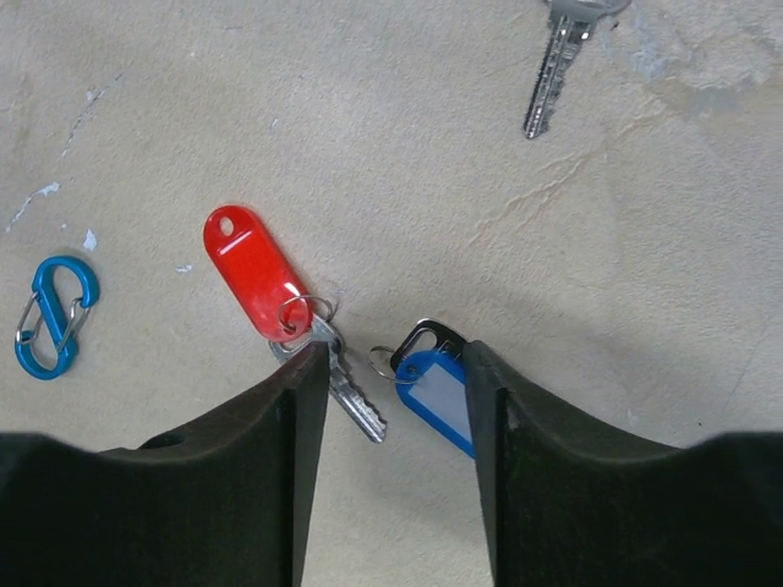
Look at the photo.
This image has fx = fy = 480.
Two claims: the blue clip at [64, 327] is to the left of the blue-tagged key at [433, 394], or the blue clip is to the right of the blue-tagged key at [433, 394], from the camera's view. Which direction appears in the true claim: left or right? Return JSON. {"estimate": "left"}
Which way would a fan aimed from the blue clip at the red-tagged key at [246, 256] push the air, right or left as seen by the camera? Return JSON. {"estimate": "right"}
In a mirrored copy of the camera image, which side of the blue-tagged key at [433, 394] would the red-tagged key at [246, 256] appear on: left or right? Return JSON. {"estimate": "right"}
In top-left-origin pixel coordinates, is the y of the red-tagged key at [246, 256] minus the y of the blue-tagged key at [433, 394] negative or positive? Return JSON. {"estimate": "negative"}
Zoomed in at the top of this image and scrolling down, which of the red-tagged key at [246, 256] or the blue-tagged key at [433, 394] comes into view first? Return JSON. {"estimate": "the red-tagged key"}
